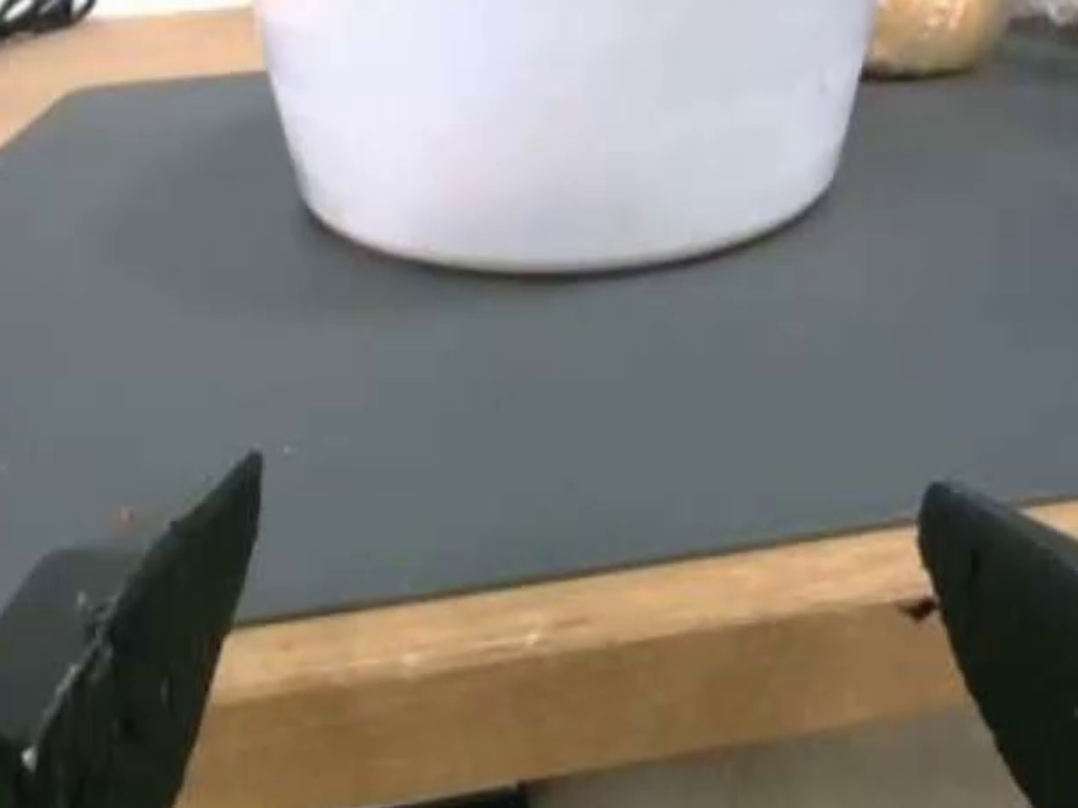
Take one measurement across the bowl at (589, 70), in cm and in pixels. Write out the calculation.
Actual span ≈ 17.5 cm
Endpoints: (268, 70), (860, 70)
Span in pixels = 860 - 268 = 592 px
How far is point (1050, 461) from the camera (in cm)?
17.1
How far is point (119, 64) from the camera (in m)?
0.53
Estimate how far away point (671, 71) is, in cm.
21.5
